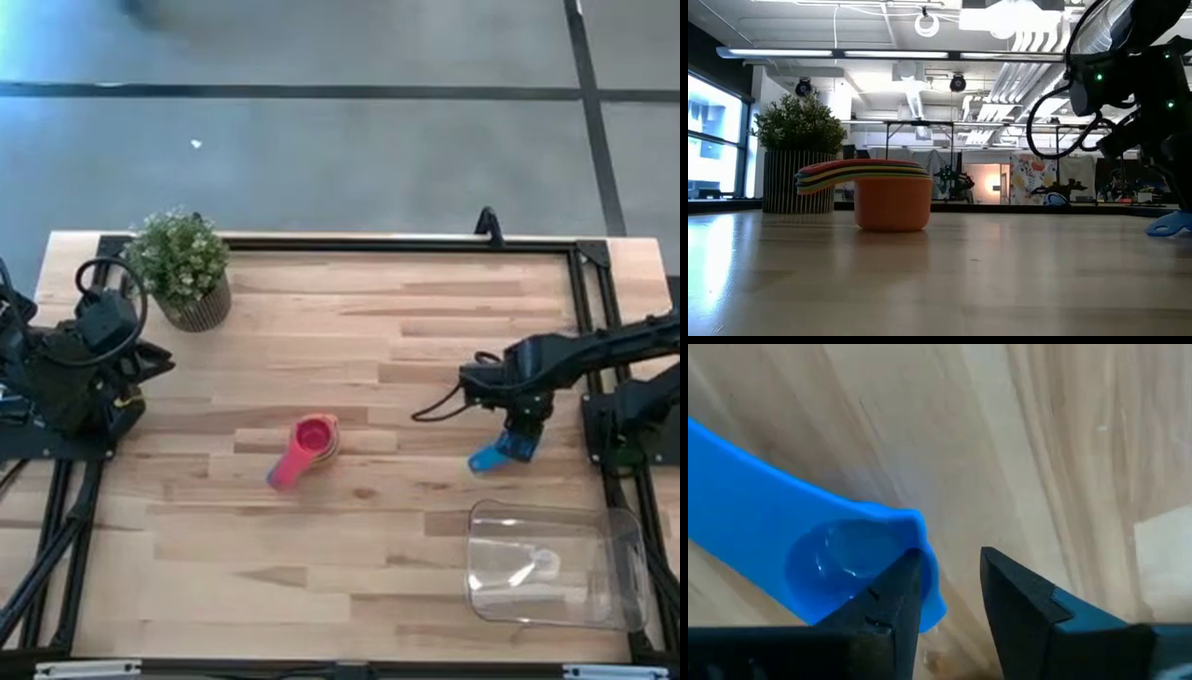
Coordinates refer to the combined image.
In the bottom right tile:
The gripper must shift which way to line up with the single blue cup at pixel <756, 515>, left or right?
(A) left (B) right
(A)
